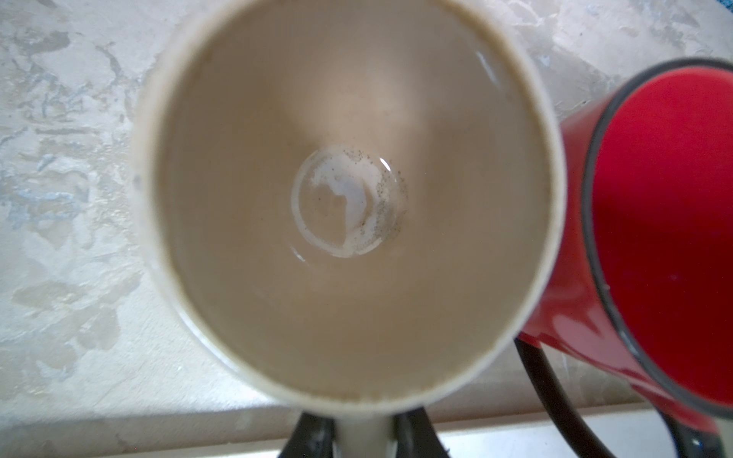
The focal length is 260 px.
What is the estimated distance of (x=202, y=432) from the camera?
122 millimetres

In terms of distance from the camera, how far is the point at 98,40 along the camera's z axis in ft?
0.445

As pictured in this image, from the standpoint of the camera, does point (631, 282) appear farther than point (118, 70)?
No

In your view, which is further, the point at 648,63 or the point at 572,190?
the point at 648,63

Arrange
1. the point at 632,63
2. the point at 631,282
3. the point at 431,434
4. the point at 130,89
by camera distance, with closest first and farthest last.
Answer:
the point at 431,434 < the point at 631,282 < the point at 130,89 < the point at 632,63

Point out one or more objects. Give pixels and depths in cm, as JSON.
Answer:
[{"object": "beige mug", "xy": [348, 199], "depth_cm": 13.6}, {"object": "red mug", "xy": [654, 218], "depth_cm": 11.1}]

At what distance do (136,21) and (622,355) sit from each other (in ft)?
0.784

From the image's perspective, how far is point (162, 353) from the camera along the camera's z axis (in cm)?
12.4

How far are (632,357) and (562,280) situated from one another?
0.064 ft

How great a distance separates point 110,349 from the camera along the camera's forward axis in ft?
0.400

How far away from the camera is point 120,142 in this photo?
13.2cm

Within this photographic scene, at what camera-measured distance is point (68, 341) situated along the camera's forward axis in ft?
0.394

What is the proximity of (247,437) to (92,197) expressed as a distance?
134 mm

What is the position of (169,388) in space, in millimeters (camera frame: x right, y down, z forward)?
(-92, 73, 123)

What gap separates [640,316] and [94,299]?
0.792 ft

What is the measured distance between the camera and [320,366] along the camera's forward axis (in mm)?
64

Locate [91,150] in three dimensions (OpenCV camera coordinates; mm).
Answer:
(-137, -36, 130)

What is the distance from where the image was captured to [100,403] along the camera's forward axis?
11.9cm
